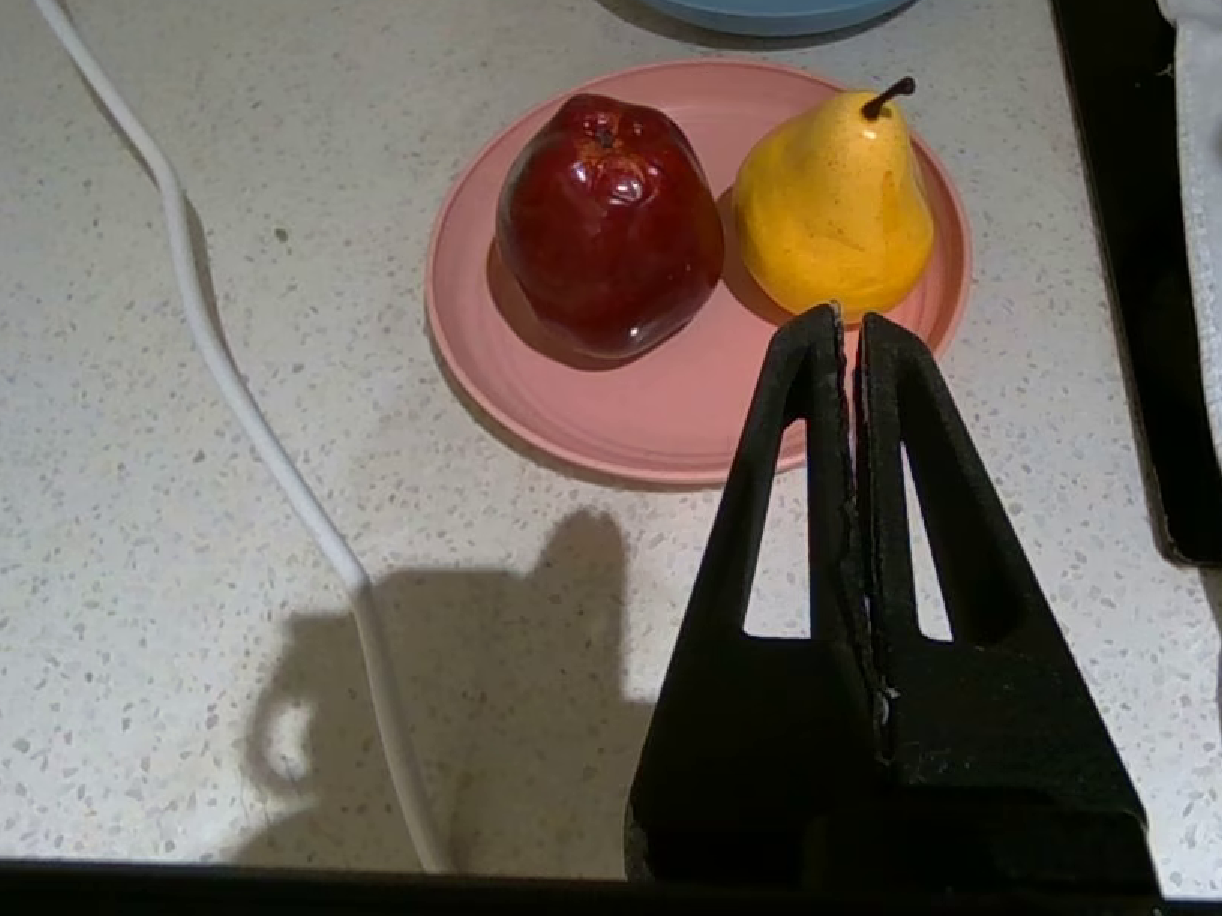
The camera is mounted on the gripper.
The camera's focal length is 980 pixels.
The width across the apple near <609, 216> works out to seventy millimetres.
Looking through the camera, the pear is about three hundred twenty millimetres away.
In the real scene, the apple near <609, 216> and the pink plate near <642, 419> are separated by eighty-one millimetres, point to point.
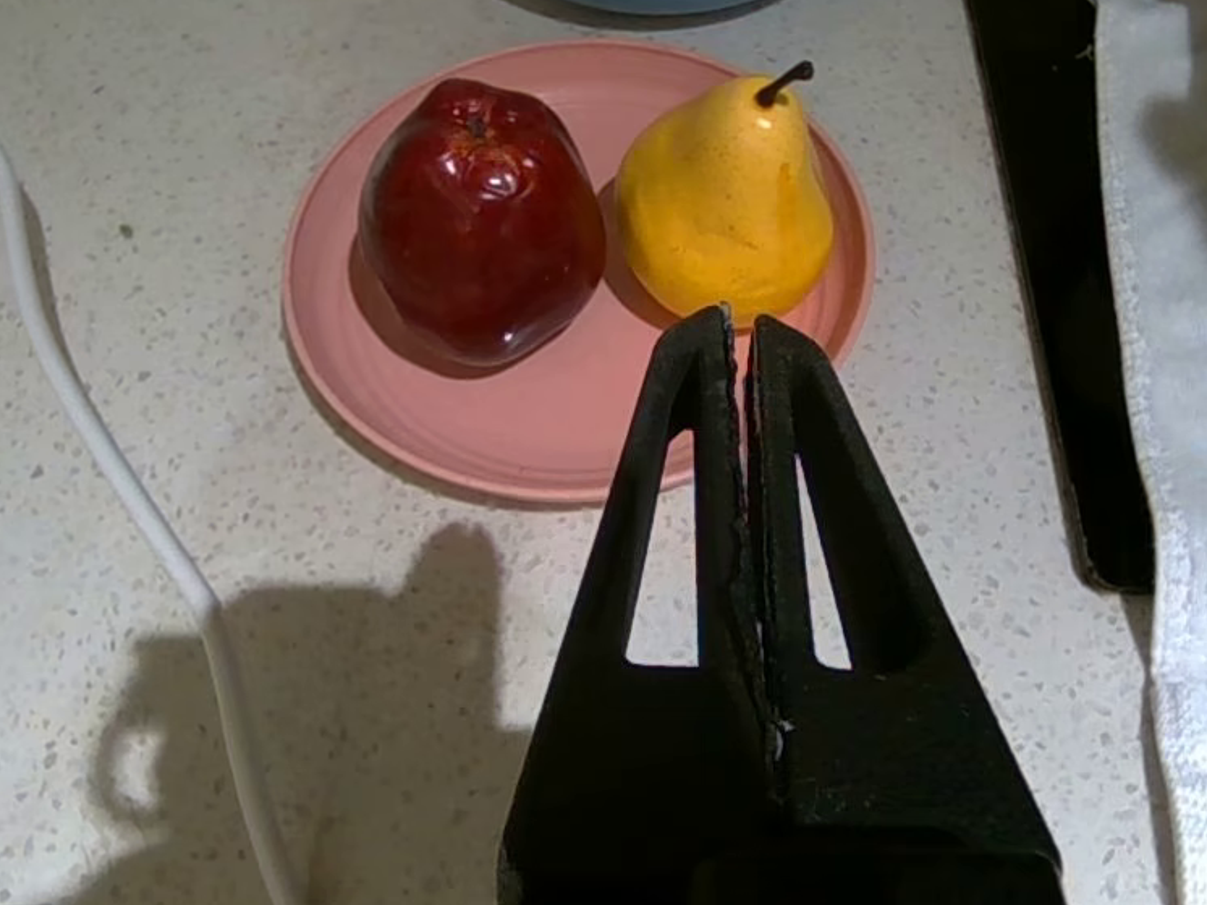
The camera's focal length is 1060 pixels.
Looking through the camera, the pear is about three hundred sixteen millimetres away.
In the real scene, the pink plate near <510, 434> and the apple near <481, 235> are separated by seventy-five millimetres, point to point.
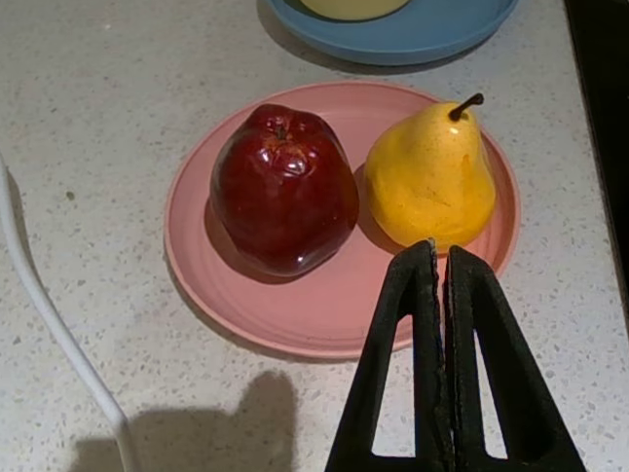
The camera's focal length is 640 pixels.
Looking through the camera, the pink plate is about three hundred fifty millimetres away.
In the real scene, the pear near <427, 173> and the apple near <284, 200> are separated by seventy-three millimetres, point to point.
